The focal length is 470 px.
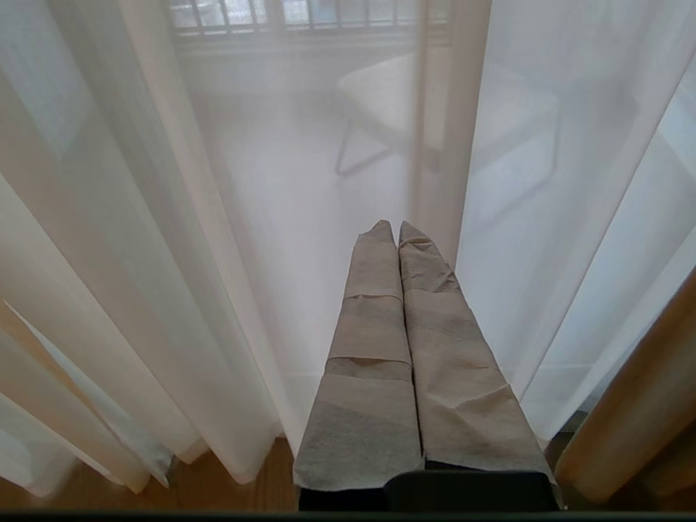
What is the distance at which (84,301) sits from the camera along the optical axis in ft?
2.18

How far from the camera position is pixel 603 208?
562 mm

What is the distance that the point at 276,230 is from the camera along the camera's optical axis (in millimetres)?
612

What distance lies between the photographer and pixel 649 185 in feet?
1.85

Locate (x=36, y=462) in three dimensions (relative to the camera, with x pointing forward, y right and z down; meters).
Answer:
(1.066, -0.704, 0.456)

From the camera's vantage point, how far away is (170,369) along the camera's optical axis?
2.554 feet

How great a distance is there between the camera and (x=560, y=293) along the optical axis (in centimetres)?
67.3

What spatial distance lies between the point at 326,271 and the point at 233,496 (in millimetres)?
713

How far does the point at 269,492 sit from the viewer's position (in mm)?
1069

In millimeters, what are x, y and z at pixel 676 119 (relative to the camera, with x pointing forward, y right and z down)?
(504, 358, -154)

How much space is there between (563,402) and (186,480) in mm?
850

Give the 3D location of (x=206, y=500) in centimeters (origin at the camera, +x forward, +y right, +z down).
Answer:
(106.4, -31.9, 54.5)

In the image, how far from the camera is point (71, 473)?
43.95 inches

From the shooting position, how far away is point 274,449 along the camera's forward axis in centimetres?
112.4
